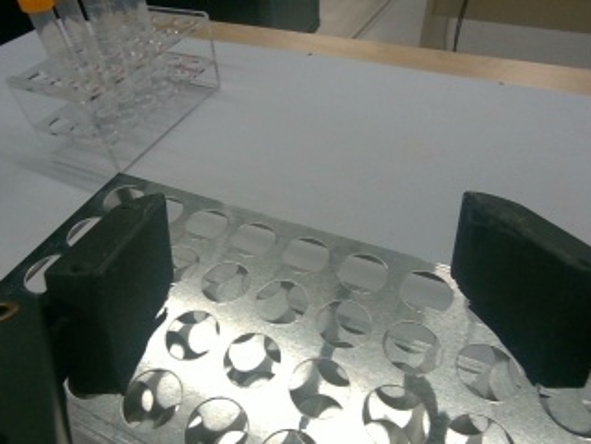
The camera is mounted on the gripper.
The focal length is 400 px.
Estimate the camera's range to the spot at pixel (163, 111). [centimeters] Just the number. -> 35.7
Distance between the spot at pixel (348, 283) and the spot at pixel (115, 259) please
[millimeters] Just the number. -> 95
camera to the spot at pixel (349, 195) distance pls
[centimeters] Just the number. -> 29.0
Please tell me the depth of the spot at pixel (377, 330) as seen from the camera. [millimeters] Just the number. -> 136
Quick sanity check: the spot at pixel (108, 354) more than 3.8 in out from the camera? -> no
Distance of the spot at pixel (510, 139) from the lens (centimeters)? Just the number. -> 32.8
